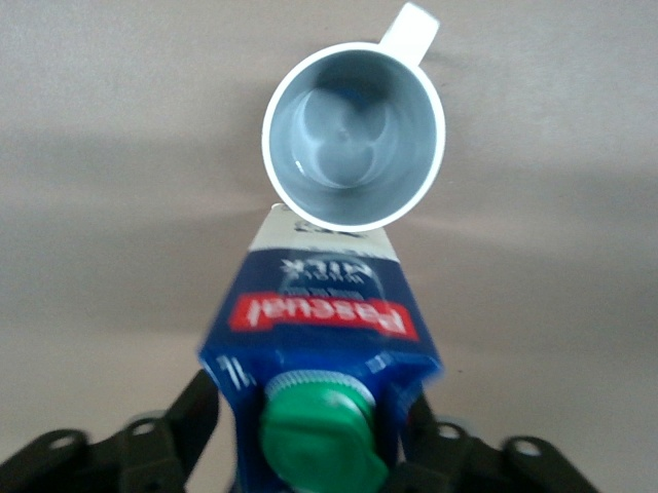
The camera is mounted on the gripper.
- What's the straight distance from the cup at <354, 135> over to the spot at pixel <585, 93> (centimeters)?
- 15.4 cm
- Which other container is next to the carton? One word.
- Mug
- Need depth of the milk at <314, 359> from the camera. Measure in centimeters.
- 10.9 cm
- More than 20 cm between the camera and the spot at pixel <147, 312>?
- Yes
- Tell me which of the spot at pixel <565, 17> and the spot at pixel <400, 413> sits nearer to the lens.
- The spot at pixel <400, 413>
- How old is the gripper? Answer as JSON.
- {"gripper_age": null, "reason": "can't tell from the photo"}
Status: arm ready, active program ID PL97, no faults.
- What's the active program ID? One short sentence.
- The active program ID is PL97.
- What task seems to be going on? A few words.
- Pouring milk into a mug
